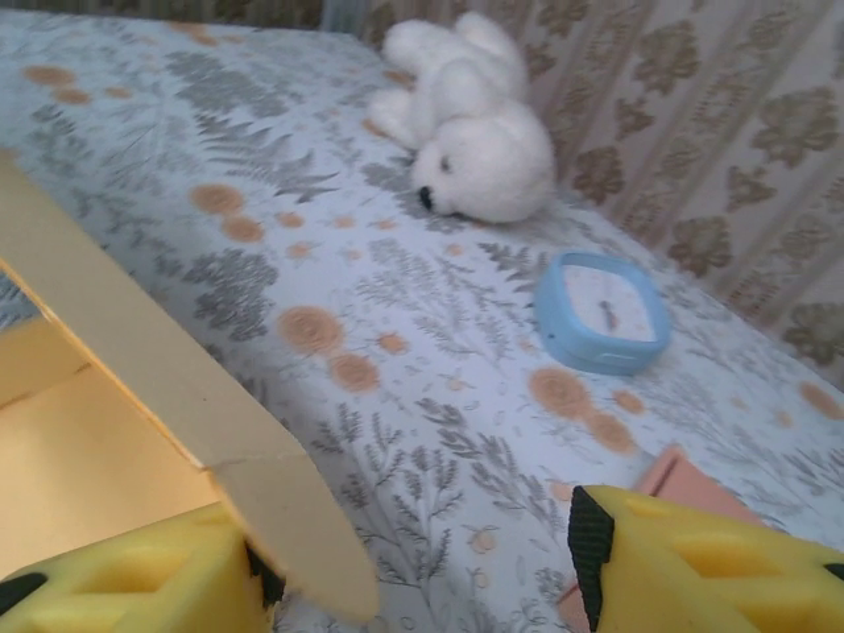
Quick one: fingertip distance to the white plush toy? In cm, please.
36.1 centimetres
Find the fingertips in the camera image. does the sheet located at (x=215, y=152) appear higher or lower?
higher
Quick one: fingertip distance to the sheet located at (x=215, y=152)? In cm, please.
42.9 centimetres
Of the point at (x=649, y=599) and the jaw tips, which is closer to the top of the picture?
the jaw tips
